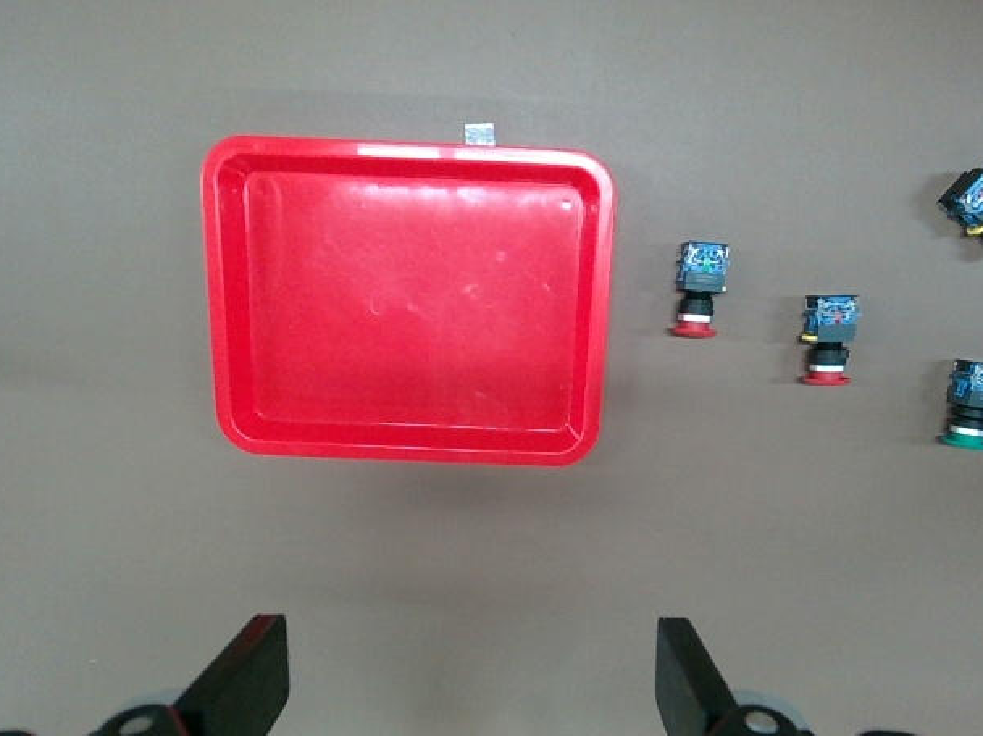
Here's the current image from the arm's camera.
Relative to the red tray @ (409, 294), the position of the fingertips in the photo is lower.
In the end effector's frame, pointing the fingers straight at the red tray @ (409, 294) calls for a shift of 8.0 cm to the left and 11.5 cm up.
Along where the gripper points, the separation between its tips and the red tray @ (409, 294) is 38.7 cm.
